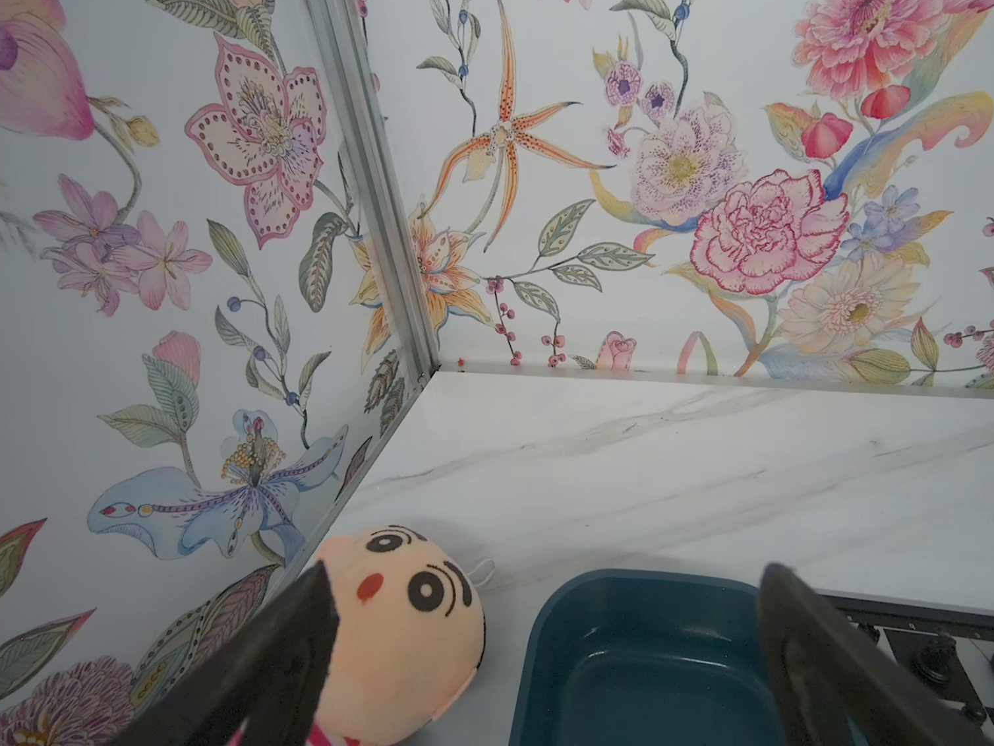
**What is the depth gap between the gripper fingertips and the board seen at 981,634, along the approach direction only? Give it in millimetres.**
approx. 105 mm

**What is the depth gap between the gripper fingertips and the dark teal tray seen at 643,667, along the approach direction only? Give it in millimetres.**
approx. 108 mm

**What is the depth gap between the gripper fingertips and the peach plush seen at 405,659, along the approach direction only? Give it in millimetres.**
approx. 84 mm

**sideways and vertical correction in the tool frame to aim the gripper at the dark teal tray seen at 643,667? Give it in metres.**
right by 0.065 m / down by 0.223 m

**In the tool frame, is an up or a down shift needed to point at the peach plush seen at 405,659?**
down

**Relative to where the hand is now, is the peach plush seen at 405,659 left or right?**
left

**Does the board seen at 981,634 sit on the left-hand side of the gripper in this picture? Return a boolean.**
false

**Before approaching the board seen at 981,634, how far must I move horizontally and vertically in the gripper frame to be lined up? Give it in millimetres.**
right by 273 mm / down by 190 mm

